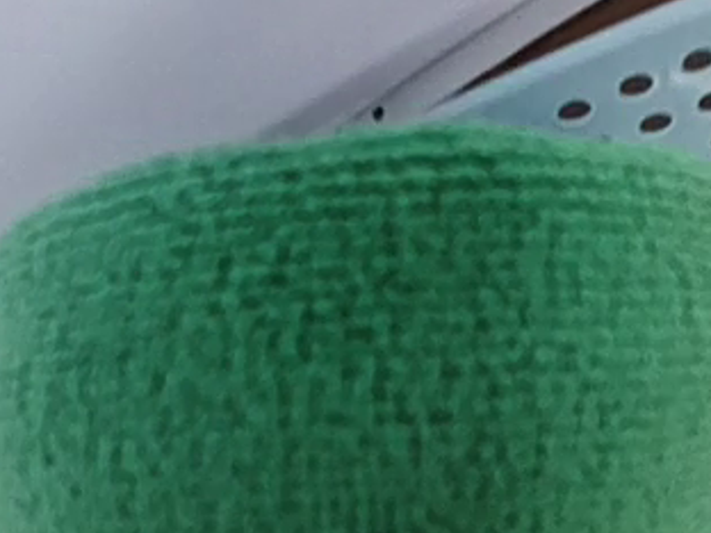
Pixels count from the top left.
The surface at <411, 74> nearer to the lens than the bright green rolled terry towel @ <370, 513>? Write 1 for yes and 0 for no.
=> 0
The surface at <51, 167> nearer to the lens than the surface at <12, 67>? Write 1 for yes and 0 for no.
=> 0
The surface at <680, 60> nearer to the lens than the surface at <374, 10>? Write 1 for yes and 0 for no.
=> 1
The surface at <627, 26> nearer to the lens than the surface at <586, 518>? Write 1 for yes and 0 for no.
=> 0
So how far is the bright green rolled terry towel @ <370, 513> from the surface at <411, 74> (centimetres)? Reply in plain English.
=> It comes to 28.1 cm.
If you measured straight from the surface at <374, 10> to the surface at <586, 518> with a ruler, what would you get (centimetres)? Reply in plain English.
=> I'd say 25.6 cm.
The surface at <12, 67> to the surface at <51, 167>, how far (centimetres)? Reply in plain English.
=> It's about 5.8 cm.
